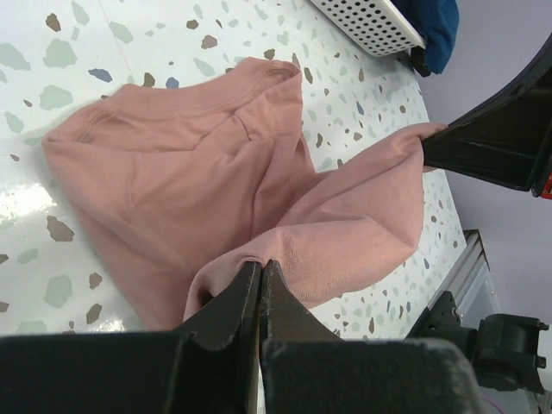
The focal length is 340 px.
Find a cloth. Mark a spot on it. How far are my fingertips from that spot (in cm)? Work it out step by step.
Where the fingertips would meet: at (262, 265), depth: about 14.8 cm
Cloth: at (192, 181), depth: about 28.2 cm
Forward = object depth - fingertip depth = 28.2 - 14.8 = 13.4 cm
Right of the fingertips: about -6.6 cm
Down from the fingertips: about -4.8 cm
Straight-line distance = sqrt(forward^2 + right^2 + down^2) = sqrt(13.4^2 + (-6.6)^2 + (-4.8)^2) = 15.7 cm
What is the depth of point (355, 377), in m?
0.03
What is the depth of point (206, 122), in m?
0.31
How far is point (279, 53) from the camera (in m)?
0.38
